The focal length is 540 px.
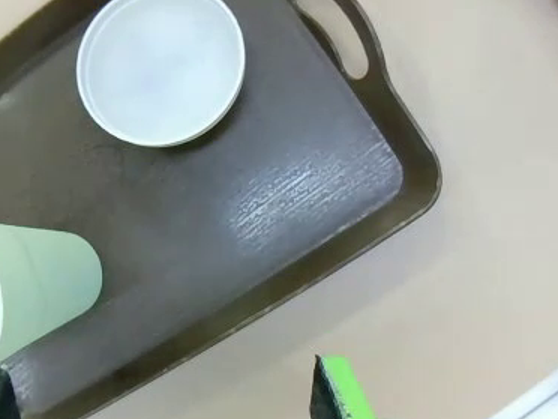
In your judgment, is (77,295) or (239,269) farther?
(239,269)

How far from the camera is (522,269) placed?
388mm

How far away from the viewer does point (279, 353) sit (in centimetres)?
38.2

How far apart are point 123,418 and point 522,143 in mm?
375

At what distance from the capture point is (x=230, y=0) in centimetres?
43.0

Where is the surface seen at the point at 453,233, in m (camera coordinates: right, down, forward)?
(0.132, 0.017, 0.396)

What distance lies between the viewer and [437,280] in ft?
1.28

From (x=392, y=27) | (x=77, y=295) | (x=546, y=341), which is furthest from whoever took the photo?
(x=392, y=27)

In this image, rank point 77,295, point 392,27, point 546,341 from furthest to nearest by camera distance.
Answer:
1. point 392,27
2. point 546,341
3. point 77,295

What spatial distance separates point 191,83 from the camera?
16.24 inches

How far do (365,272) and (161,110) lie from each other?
0.20 metres

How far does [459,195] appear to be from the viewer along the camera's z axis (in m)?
0.40

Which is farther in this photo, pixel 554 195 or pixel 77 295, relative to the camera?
pixel 554 195

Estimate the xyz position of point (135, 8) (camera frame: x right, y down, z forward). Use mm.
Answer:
(-112, -164, 410)

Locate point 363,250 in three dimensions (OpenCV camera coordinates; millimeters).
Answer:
(62, 29, 395)

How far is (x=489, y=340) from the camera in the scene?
0.38 metres

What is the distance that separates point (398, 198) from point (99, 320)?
244 millimetres

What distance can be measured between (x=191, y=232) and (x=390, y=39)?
0.720ft

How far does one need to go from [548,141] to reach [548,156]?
12 millimetres

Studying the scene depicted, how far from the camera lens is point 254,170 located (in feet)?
1.33

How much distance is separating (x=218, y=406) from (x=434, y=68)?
30.7 centimetres

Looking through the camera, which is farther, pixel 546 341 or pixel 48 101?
pixel 48 101

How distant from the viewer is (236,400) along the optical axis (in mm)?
382
